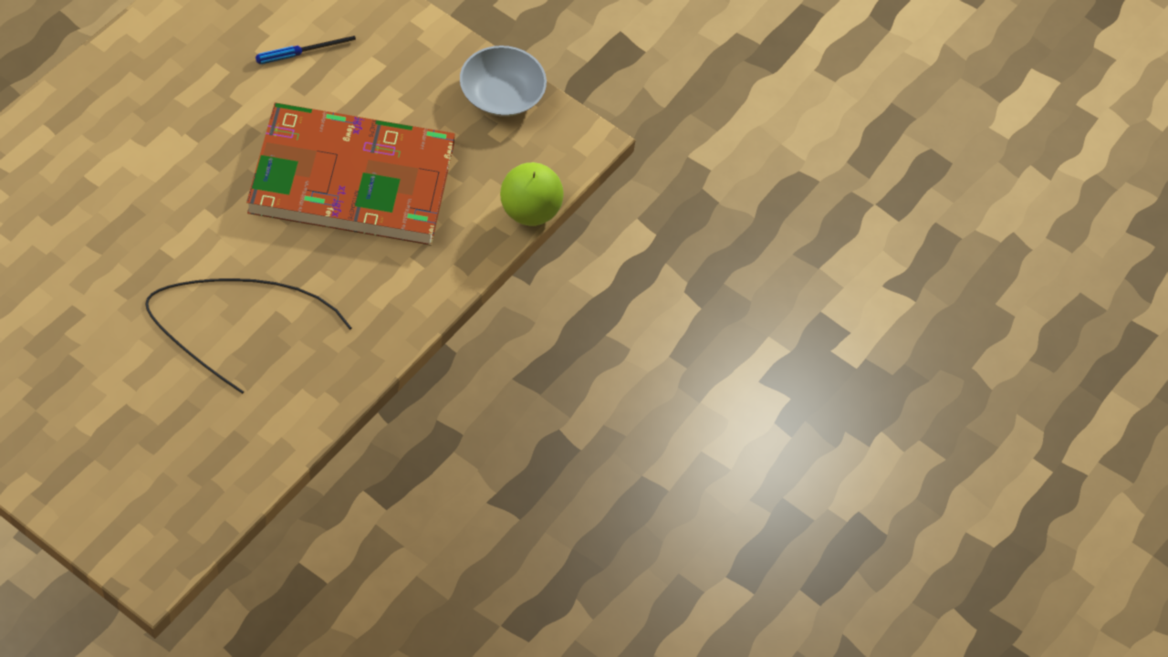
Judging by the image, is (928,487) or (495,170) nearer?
(495,170)

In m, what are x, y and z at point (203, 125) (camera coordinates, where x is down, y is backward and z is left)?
(-0.259, -2.921, 0.485)

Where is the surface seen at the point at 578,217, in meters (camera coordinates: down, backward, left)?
(-0.190, -3.917, 0.010)

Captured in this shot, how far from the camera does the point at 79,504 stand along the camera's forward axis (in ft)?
8.607

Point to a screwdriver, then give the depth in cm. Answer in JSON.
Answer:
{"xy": [296, 50], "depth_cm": 298.1}

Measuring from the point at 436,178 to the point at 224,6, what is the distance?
0.402m

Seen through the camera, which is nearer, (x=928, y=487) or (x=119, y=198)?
(x=119, y=198)

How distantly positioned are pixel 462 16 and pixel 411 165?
129.4cm

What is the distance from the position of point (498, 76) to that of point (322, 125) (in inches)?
9.83

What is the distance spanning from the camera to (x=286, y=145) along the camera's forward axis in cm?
288.5

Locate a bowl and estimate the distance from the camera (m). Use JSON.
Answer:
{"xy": [503, 80], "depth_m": 2.995}

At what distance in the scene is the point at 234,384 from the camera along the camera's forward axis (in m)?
2.720

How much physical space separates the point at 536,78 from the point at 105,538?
83.7 centimetres

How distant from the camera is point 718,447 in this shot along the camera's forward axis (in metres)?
3.701

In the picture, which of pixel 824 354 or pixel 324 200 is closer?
pixel 324 200

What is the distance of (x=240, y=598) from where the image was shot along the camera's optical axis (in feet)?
11.448

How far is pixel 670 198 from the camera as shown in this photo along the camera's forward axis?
155.70 inches

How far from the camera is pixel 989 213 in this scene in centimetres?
399.6

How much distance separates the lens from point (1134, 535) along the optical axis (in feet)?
12.076
